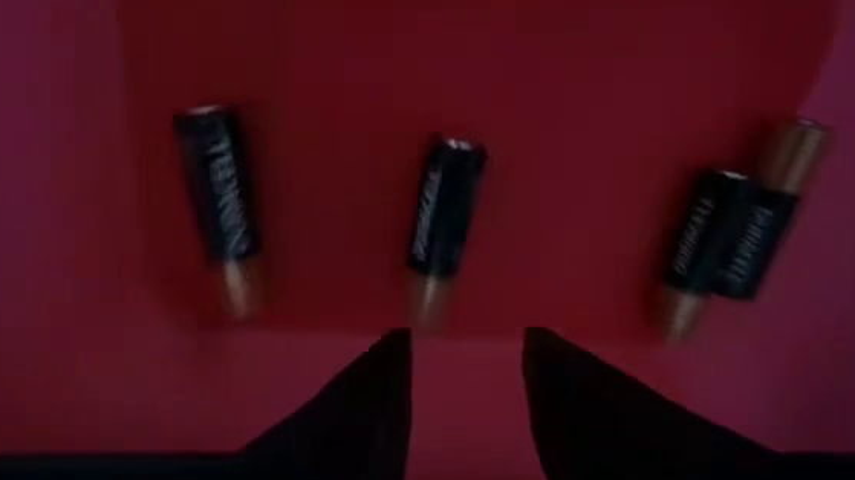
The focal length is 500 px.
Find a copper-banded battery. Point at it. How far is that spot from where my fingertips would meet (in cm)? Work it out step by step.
Where the fingertips would meet: pixel (466, 350), depth ≈ 11.0 cm
Copper-banded battery: pixel (208, 124), depth ≈ 10.9 cm
Ahead = object depth − fingertip depth = 10.9 − 11.0 = -0.1 cm
Right of the fingertips ≈ -5.7 cm
Down from the fingertips ≈ -5.0 cm
Total distance = √(ahead² + right² + down²) = √((-0.1)² + (-5.7)² + (-5.0)²) = 7.6 cm
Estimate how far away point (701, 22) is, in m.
0.12
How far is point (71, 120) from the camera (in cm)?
11.2
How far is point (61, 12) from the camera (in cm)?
10.3
